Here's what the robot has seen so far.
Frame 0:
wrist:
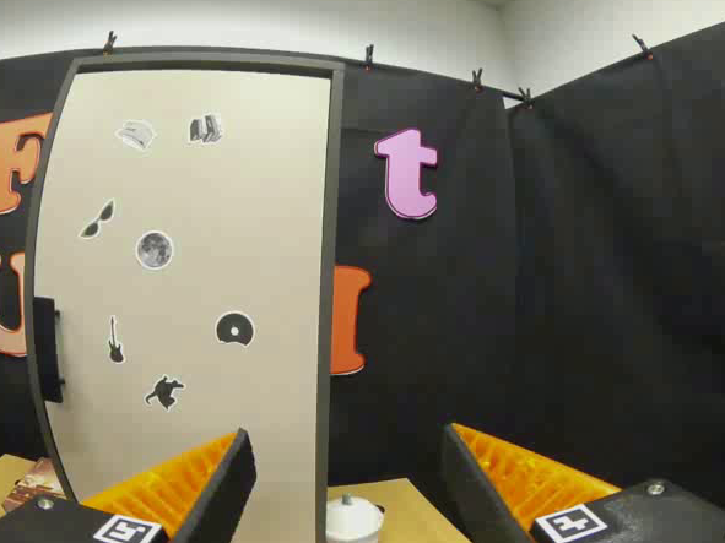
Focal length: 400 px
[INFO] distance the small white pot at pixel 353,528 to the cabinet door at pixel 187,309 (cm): 55.5
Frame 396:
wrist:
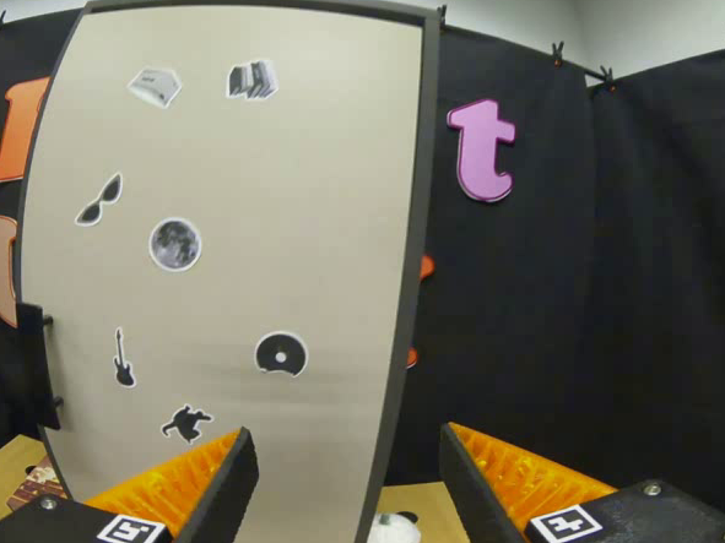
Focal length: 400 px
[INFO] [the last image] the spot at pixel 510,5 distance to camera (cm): 143.7
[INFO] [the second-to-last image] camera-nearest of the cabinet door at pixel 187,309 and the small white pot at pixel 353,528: cabinet door
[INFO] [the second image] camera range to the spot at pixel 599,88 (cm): 98.3
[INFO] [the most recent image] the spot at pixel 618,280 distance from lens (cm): 88.8
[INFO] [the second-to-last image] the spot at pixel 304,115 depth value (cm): 46.9
